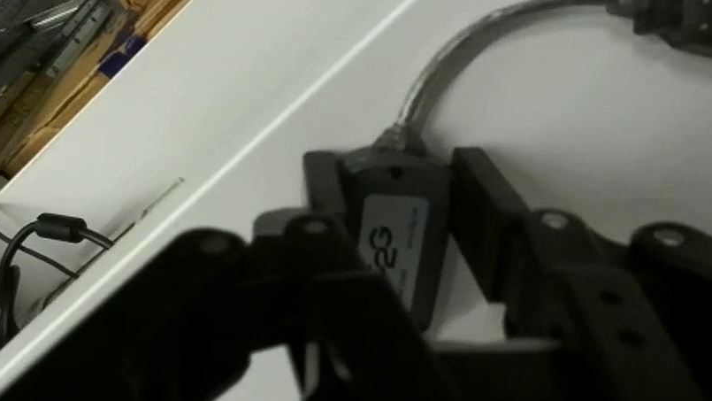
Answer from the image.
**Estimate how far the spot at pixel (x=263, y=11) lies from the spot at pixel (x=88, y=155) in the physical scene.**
around 17.9 centimetres

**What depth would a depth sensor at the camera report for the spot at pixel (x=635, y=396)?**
around 8.1 centimetres

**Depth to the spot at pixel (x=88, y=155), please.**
around 49.6 centimetres

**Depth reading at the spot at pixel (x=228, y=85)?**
around 49.3 centimetres

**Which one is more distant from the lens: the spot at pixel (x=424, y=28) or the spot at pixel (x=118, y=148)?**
the spot at pixel (x=118, y=148)

